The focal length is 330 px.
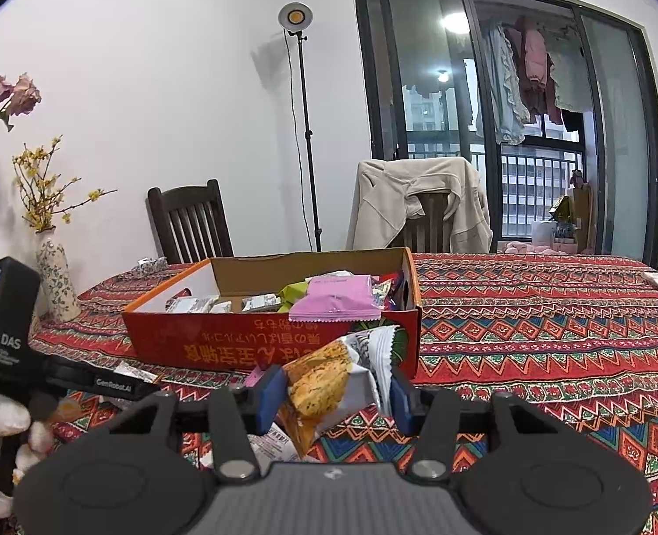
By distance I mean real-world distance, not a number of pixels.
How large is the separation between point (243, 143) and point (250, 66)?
52.4cm

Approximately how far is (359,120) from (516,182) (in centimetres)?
248.7

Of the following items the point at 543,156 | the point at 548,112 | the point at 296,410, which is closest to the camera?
the point at 296,410

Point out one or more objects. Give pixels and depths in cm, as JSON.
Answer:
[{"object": "orange-and-white snack bag", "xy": [334, 383], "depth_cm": 11.8}, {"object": "red box", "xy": [229, 339], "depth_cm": 30.0}, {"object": "draped chair", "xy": [421, 199], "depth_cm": 118.6}, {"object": "vase", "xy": [58, 282], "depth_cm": 48.3}]

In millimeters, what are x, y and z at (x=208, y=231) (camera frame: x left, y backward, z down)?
(473, -1226, -148)

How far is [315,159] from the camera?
1818 mm

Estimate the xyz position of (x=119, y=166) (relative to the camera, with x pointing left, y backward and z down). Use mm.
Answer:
(621, -794, -314)

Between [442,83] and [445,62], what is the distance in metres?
0.161

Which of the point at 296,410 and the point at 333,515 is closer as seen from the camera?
the point at 333,515

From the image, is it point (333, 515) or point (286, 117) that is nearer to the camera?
point (333, 515)

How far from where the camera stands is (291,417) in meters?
0.117

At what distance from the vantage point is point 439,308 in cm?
42.2

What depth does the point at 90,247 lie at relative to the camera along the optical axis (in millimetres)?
699

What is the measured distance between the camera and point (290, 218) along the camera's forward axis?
2.073 meters

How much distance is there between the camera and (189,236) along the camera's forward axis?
3.596 ft

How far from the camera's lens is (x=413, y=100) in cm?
187.0

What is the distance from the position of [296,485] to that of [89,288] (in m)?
0.901

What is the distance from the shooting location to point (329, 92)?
1.773 metres
